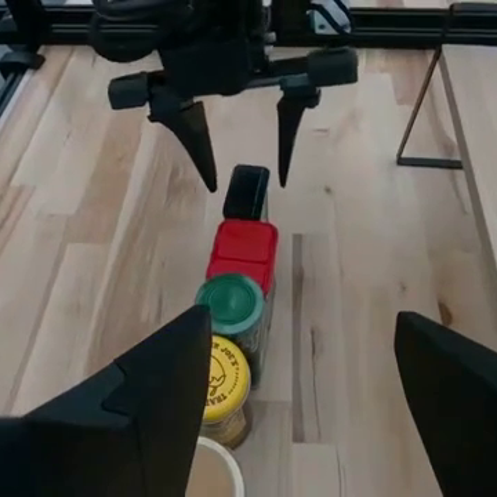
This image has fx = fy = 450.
gripper axis vs the lid at (229, 367): inside 1.7 in? Write 1 for yes and 0 for no.
0
What is the depth value of the lid at (229, 367)?
Around 10.2 in.
